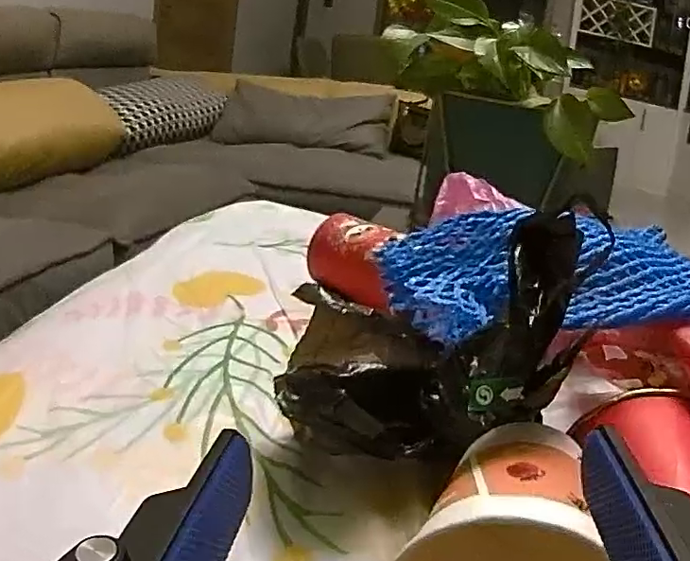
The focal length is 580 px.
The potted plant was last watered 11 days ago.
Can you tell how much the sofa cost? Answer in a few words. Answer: No, the photo can't show that.
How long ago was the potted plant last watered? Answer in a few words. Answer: 11 days ago
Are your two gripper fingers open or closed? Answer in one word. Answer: Open
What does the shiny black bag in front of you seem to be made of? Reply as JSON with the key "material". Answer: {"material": "plastic"}
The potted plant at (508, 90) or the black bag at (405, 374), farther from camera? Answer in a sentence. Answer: Comparing how far the potted plant at (508, 90) and the black bag at (405, 374) are from the camera, the farther is the potted plant.
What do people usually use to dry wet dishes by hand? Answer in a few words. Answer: A dish towel
